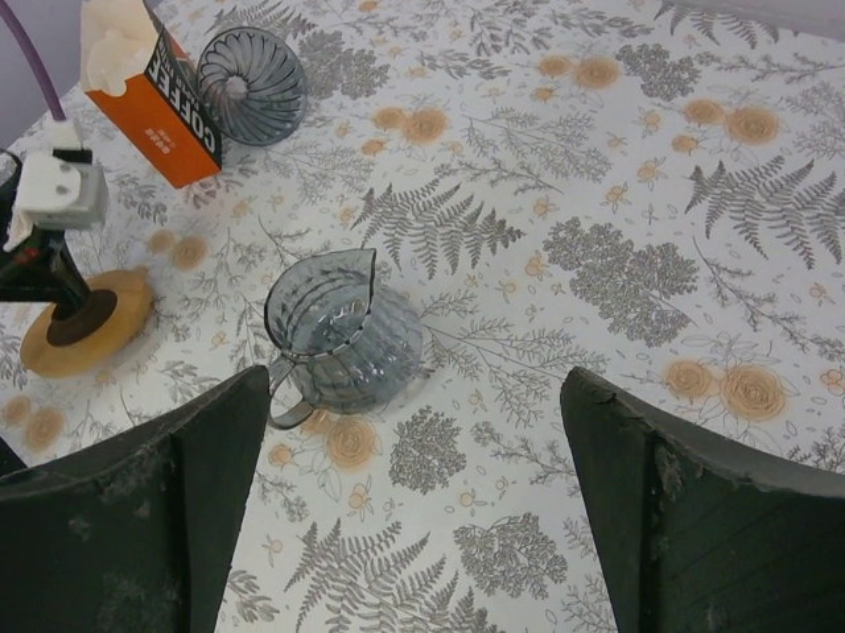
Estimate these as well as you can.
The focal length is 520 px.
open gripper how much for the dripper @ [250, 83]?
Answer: 10.7 centimeters
